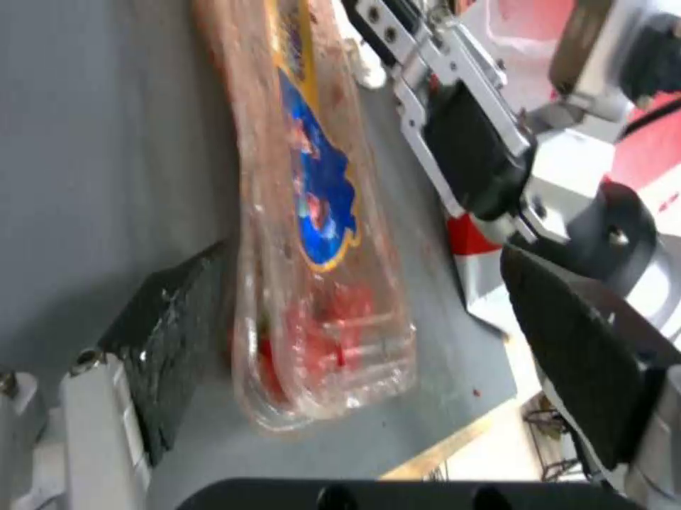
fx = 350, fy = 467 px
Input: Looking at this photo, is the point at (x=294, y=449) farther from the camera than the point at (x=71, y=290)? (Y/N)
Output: Y
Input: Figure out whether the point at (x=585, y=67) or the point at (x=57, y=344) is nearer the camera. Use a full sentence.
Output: From the camera's viewpoint, the closer of the point at (x=57, y=344) and the point at (x=585, y=67) is the point at (x=57, y=344).
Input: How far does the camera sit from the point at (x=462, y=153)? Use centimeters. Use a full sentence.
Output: In this image, the depth of the point at (x=462, y=153) is roughly 15 centimetres.
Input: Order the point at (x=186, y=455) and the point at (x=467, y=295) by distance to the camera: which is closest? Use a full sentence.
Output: In this photo, of the point at (x=186, y=455) and the point at (x=467, y=295), the one closer to the camera is the point at (x=186, y=455).
